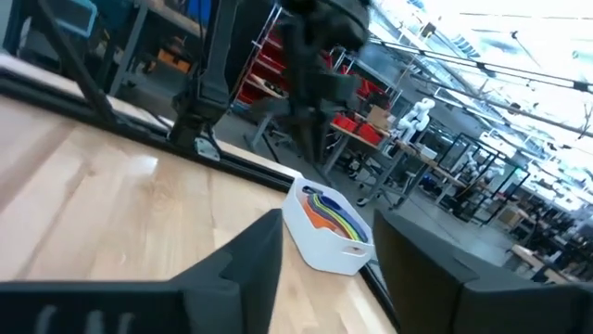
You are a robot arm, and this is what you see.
How far back from the lens is the white basket near (x=336, y=254)? I need it in cm.
Answer:
49.9 centimetres
What's the actual width across the white basket near (x=336, y=254)? I need it in cm.
Answer:
19.9 centimetres
